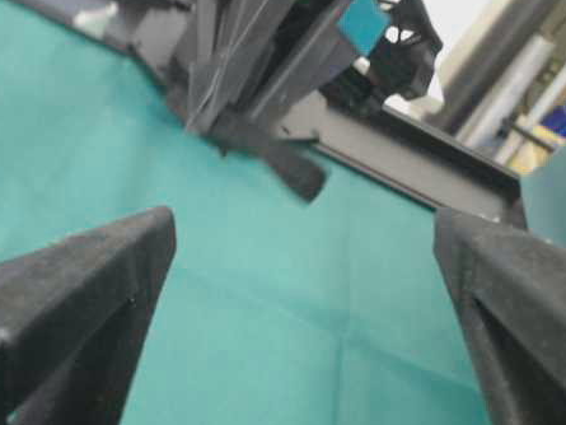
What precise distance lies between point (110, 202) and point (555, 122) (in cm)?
242.3

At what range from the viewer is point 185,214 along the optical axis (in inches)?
26.31

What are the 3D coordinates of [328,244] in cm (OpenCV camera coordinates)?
(4.1, 2.9, 73.1)

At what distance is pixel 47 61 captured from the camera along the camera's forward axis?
75.3cm

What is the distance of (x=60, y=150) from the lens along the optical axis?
0.659 m

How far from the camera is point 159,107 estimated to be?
0.780m

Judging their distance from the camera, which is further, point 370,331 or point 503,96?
point 503,96

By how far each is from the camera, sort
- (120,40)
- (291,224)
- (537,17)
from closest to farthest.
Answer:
(291,224)
(120,40)
(537,17)

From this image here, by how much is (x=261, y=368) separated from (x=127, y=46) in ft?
1.321

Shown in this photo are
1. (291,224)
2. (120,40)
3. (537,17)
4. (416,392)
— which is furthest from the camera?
(537,17)

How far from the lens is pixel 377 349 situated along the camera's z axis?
64.7cm

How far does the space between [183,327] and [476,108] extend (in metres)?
2.435

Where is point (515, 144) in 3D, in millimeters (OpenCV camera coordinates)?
(763, -223, 2676)

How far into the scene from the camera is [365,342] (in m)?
0.646

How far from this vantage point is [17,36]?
2.509ft

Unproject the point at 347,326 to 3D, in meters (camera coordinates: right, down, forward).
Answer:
(0.051, 0.090, 0.653)

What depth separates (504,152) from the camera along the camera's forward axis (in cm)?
272.7

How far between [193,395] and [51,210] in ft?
0.575

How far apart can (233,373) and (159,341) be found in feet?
0.175

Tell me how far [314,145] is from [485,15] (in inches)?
79.79

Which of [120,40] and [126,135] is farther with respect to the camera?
[120,40]

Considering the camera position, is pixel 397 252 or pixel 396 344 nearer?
pixel 396 344

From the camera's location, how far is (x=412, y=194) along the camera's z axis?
2.868ft
